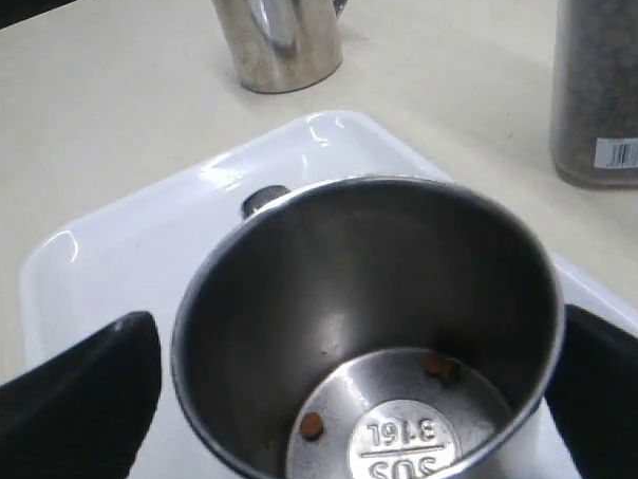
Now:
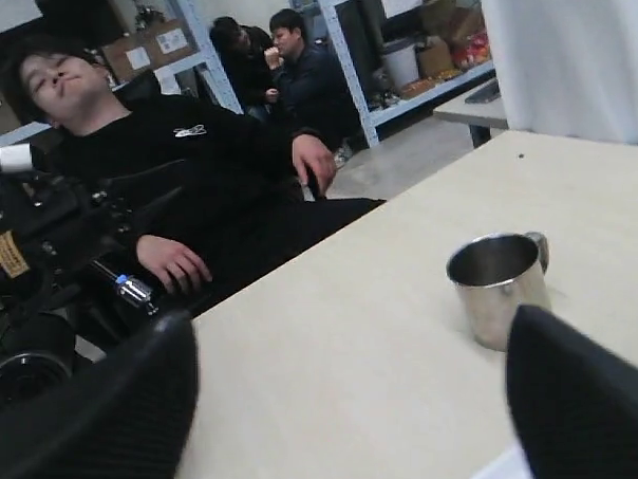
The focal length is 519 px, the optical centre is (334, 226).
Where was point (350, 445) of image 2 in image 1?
[22, 184]
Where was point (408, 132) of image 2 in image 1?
out of view
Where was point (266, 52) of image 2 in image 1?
out of view
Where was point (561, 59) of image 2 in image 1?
out of view
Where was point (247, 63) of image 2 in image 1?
out of view
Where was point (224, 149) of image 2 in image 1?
out of view
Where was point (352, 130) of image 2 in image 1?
out of view
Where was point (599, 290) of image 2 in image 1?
[400, 35]
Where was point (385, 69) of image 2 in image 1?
out of view
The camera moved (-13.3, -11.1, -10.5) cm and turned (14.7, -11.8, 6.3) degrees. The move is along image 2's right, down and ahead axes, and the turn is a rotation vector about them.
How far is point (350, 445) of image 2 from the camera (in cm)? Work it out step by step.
In image 1: (22, 184)
Lens distortion: small
Without the rotation = (22, 184) rotated by (-14.7, 11.8, -6.3) degrees = (154, 343)
Parallax in x = 154 − 350 = -196 px
Pixels from centre = 154 − 334 = -180 px
Depth = (focal length × move right − pixels from centre × move ahead) ÷ parallax = (519 × (-13.3) − (-180) × (-10.5)) ÷ (-196) = (-6902.7 − 1890) ÷ (-196) = -8792.7 ÷ (-196) = 44.9 cm
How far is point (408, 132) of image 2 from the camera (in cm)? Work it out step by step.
In image 1: out of view, so can't triangulate
Depth by eye ≈ 352.1 cm
